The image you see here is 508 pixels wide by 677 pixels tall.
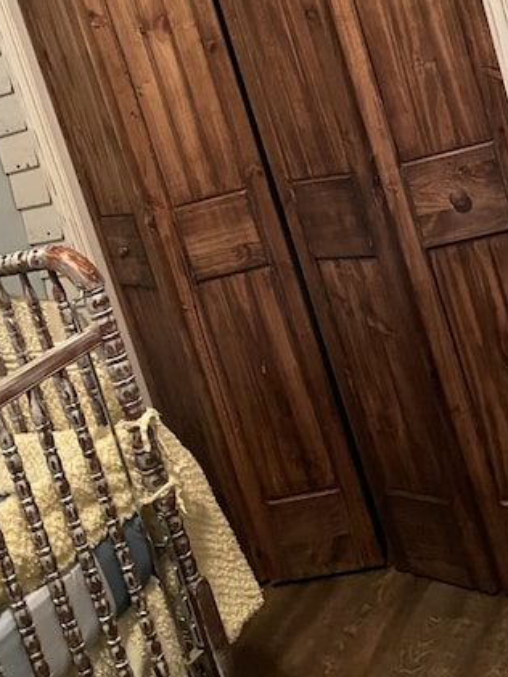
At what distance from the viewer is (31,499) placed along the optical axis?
1.56 metres

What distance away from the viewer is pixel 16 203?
2692 millimetres

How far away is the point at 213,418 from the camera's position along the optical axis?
8.60ft

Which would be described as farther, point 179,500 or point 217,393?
point 217,393

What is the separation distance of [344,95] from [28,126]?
90 cm

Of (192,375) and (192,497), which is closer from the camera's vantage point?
(192,497)

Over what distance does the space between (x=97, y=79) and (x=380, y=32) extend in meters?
0.73

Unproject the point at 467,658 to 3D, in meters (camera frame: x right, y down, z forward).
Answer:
(0.45, 0.67, 2.24)

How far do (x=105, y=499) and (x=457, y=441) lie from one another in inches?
37.4

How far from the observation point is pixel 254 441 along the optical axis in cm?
263

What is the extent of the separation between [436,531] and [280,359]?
1.80 feet

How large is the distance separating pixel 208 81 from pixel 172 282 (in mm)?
517

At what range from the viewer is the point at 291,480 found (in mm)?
2630

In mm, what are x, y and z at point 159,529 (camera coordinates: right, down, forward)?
(-165, 332, 1834)

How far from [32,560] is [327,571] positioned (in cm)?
122

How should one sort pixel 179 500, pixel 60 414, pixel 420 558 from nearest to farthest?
pixel 179 500
pixel 60 414
pixel 420 558

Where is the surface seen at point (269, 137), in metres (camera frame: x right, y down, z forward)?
(0.04, -0.47, 2.30)

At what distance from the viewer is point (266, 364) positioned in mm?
2532

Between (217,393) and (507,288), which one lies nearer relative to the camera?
(507,288)

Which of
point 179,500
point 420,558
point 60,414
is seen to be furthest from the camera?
point 420,558

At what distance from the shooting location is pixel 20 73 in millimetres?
2525

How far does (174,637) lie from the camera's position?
1.86 m

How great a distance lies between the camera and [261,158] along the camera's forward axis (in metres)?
2.34
